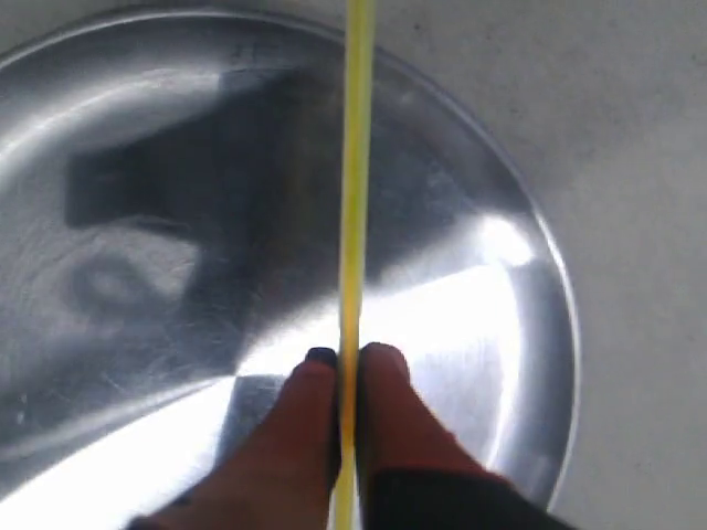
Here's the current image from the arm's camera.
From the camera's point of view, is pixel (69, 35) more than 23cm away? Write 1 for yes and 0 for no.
0
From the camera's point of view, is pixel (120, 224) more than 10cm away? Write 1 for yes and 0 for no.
1
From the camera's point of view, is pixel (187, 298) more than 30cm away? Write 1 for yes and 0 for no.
0
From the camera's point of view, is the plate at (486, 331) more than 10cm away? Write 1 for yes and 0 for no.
1
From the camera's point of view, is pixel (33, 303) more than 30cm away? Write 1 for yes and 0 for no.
0
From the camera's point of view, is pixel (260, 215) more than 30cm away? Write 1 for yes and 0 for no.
0
